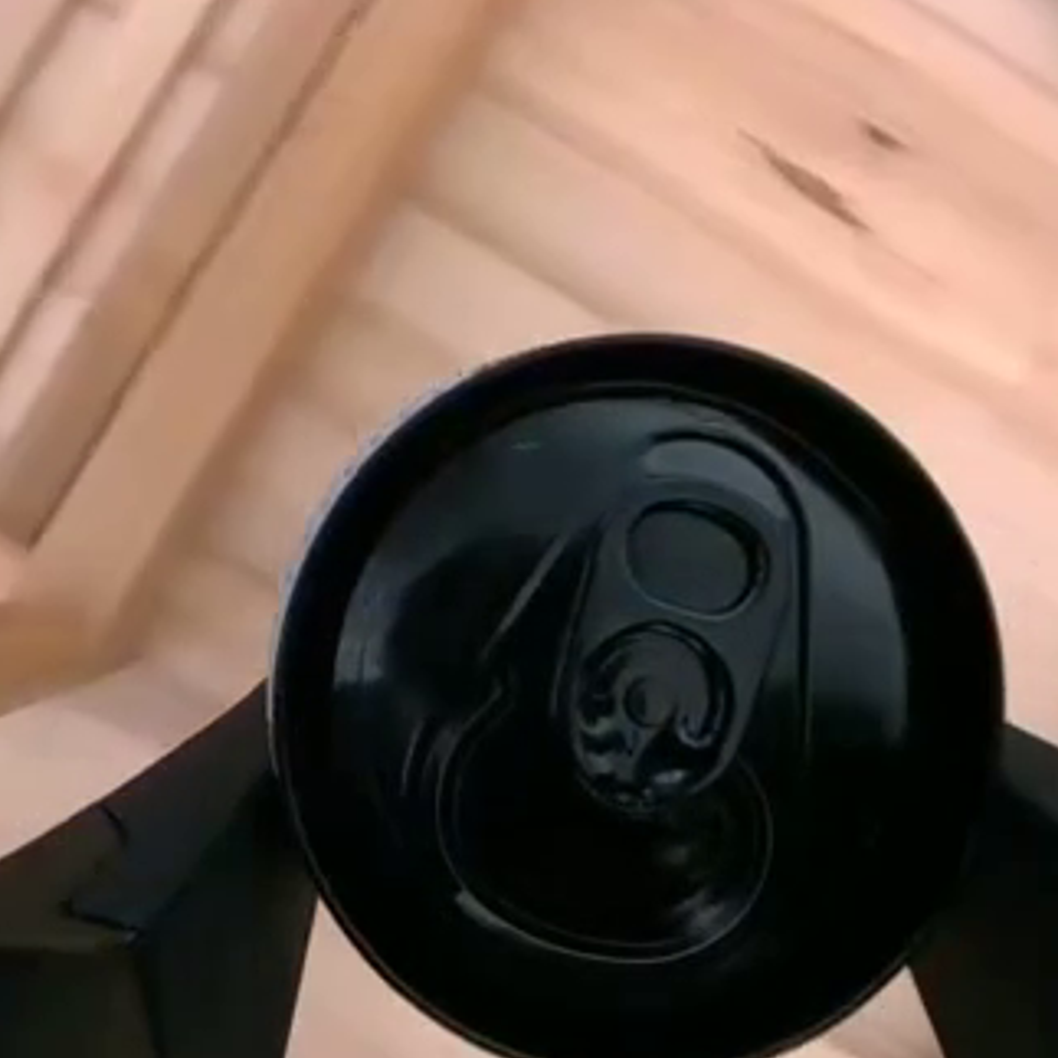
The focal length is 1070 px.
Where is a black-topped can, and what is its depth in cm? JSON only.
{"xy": [633, 686], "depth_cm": 8.5}
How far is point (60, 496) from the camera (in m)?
0.229
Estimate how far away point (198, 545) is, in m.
0.231
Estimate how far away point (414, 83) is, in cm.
23.4
